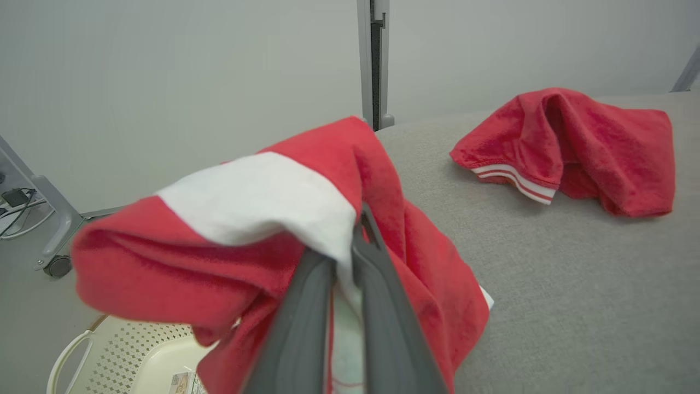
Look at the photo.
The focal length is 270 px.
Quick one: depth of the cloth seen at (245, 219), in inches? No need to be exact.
3 inches
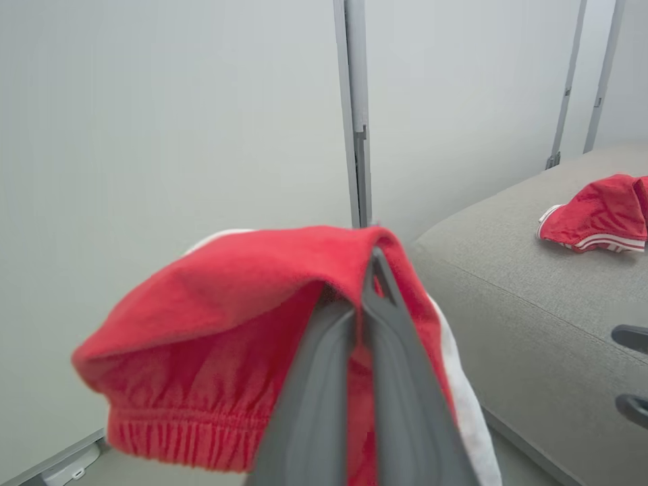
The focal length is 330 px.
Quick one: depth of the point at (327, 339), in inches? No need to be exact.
3 inches
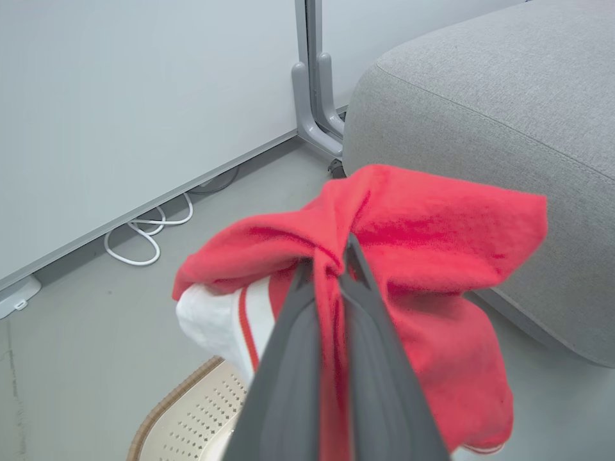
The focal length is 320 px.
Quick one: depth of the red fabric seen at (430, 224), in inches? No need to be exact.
4 inches
